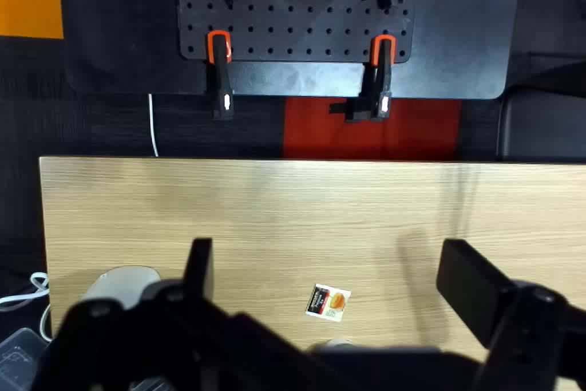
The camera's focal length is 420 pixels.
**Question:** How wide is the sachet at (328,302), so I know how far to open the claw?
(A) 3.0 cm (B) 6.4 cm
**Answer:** (B) 6.4 cm

